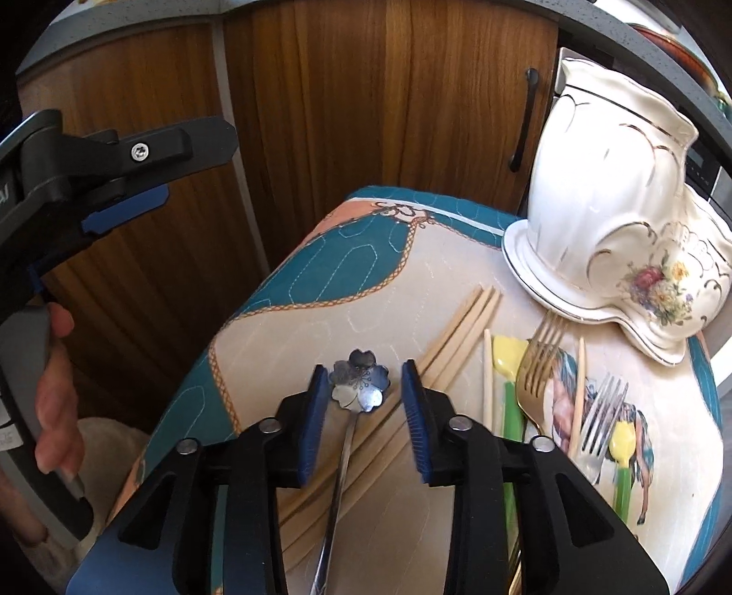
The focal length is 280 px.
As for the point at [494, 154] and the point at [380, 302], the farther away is the point at [494, 154].
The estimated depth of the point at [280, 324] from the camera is fifteen centimetres.
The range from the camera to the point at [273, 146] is thirty-eight centimetres.
